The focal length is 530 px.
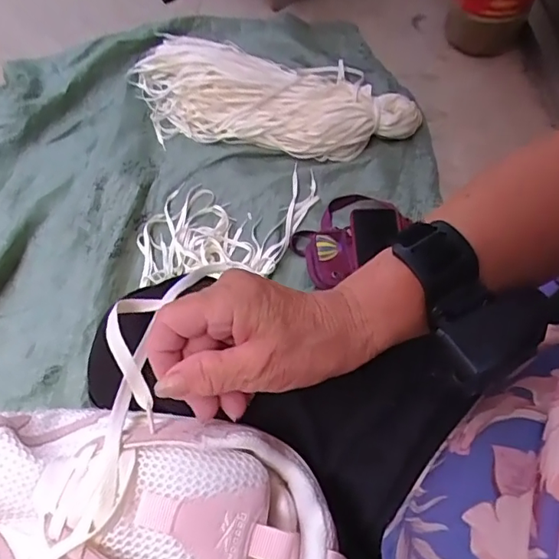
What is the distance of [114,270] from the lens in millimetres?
845

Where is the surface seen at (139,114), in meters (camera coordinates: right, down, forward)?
(-0.271, -0.320, 1.018)

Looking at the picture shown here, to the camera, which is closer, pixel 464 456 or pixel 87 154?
pixel 464 456

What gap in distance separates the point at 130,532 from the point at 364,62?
106.1 centimetres

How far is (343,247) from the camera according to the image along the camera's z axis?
0.884 m

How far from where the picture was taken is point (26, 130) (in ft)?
3.160

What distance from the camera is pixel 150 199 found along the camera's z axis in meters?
0.939

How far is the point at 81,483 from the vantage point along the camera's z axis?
262 millimetres

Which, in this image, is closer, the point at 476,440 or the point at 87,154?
the point at 476,440

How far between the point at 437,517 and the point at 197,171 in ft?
2.590

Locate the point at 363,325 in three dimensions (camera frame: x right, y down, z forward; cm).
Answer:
(4.4, 2.4, 27.8)

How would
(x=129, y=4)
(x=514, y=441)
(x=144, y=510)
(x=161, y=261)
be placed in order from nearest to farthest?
1. (x=144, y=510)
2. (x=514, y=441)
3. (x=161, y=261)
4. (x=129, y=4)

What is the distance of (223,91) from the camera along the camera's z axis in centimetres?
100.2

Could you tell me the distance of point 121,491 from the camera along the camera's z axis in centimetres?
25.9

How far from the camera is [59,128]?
974 mm

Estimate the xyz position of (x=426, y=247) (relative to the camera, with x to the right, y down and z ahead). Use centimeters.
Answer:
(7.9, -1.7, 28.4)

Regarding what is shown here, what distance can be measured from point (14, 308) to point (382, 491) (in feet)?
2.323

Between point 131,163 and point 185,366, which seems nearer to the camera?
point 185,366

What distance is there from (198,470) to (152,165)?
0.794m

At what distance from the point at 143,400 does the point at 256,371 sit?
2.79 inches

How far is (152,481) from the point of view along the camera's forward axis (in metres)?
0.264

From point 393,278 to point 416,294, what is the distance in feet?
0.049

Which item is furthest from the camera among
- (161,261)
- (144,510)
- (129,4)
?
(129,4)
